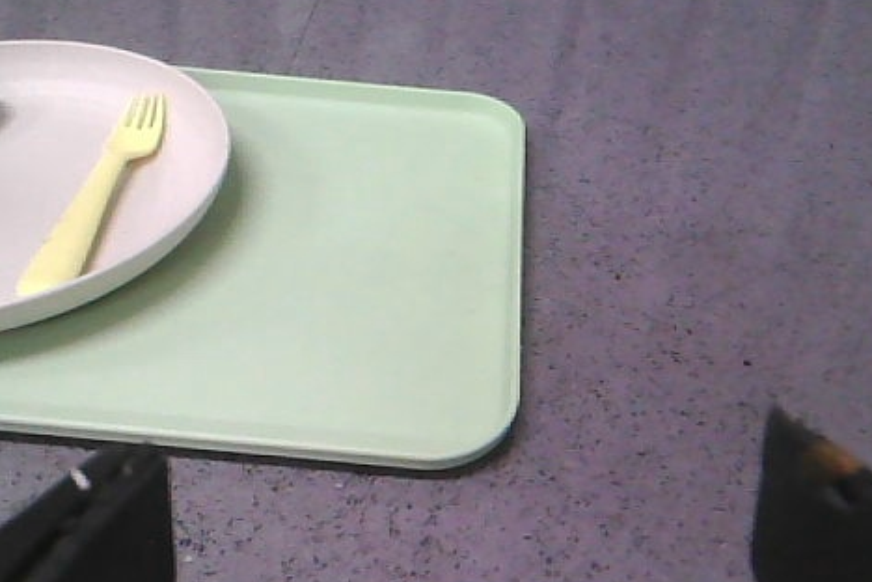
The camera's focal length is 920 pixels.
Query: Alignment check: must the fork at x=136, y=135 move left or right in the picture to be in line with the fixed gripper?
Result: right
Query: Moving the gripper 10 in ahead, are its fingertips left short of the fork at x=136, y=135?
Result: yes
